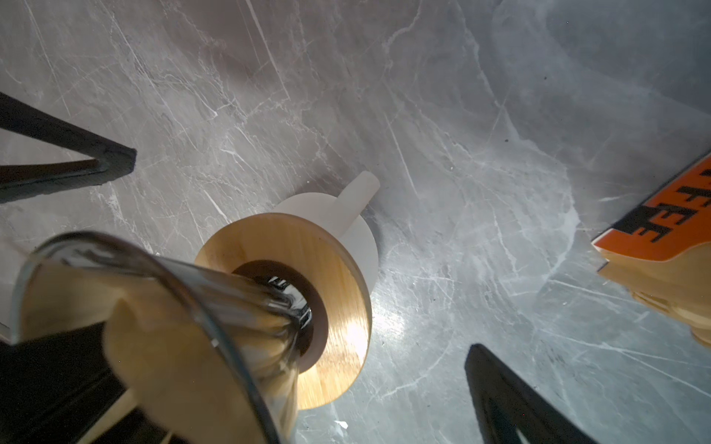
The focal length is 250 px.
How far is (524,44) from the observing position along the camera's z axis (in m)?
0.166

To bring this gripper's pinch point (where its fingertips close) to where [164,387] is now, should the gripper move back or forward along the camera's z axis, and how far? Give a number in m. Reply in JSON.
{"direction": "back", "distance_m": 0.040}

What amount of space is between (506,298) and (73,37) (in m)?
0.445

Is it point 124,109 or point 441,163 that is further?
point 124,109

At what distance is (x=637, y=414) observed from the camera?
0.628 ft

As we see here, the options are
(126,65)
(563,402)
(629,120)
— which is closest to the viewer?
(629,120)

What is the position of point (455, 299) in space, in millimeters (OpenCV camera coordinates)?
(89, 65, 205)

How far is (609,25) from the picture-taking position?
15.6cm

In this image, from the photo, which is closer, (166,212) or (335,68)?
(335,68)

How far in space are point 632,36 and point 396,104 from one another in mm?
146

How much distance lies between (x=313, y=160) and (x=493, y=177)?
13.9 cm

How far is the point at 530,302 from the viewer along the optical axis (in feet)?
0.634

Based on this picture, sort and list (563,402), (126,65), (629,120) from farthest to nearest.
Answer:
(126,65) → (563,402) → (629,120)

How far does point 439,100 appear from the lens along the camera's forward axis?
0.182 metres

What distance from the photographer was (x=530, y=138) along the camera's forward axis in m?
0.175

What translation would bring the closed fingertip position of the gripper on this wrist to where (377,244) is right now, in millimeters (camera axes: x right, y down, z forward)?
(26, -27, 115)

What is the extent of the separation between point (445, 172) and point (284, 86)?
143 mm

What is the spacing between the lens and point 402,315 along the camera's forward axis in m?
0.216

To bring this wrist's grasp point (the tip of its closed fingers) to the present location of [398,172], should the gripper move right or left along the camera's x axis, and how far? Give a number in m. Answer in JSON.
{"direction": "right", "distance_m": 0.041}

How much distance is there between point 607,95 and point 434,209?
127mm

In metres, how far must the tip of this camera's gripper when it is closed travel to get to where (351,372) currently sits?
0.035

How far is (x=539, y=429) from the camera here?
0.062 metres

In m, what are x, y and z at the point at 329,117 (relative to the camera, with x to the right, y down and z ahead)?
(-0.014, -0.073, 0.200)

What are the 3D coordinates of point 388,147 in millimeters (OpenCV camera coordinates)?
(32, -50, 195)

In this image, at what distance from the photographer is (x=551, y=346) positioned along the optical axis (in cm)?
19.5

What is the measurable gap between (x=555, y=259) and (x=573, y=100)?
10.4cm
